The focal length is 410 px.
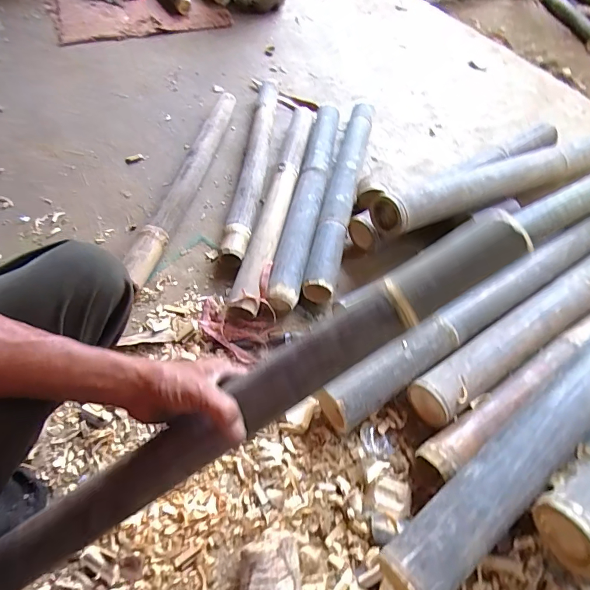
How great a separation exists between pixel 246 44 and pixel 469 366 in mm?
1250

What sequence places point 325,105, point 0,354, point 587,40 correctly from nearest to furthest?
point 0,354
point 325,105
point 587,40

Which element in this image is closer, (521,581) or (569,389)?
(521,581)

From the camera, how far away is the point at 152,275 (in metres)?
0.785

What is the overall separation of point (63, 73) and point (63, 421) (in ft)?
3.592

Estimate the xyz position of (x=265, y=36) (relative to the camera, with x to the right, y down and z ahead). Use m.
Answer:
(-0.105, -0.892, 1.353)

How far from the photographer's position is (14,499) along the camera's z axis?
1.787ft

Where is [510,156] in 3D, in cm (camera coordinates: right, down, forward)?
(48.8, -31.8, 96.1)

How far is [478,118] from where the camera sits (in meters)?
1.239

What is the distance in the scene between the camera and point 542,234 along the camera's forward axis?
2.877 ft

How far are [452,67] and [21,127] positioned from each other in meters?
1.323

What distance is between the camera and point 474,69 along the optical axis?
1.375 meters

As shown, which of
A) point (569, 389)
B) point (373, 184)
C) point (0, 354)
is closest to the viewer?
point (0, 354)

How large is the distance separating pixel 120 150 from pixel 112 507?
0.841m

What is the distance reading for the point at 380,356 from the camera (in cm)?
67.3

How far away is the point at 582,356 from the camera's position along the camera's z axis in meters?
0.665

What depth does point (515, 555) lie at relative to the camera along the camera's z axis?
0.575 m

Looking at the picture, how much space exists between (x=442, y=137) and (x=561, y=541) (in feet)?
3.137

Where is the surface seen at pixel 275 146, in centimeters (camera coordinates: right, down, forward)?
(-5.6, -40.2, 107.9)

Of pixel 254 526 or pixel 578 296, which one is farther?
pixel 578 296

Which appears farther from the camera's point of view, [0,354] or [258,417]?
[258,417]

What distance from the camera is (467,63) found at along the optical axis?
138.4 cm

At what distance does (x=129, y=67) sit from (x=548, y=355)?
1277mm
